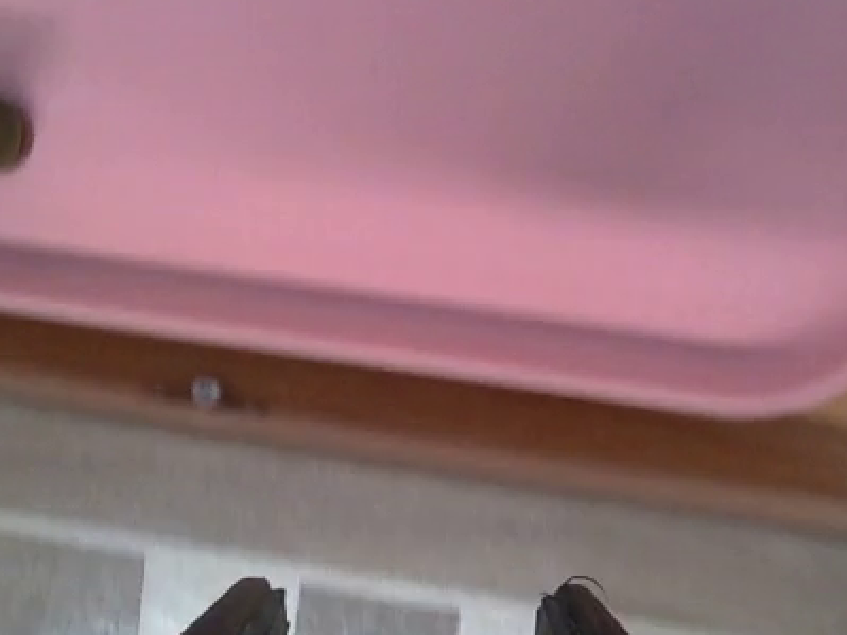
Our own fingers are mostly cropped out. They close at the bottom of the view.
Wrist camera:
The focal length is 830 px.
sideways move needed to align with the pink rounded rectangular tray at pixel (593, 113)? Right: 3.3 cm.
how far is the pink rounded rectangular tray in front of gripper along the direction its pointing 9.5 cm.
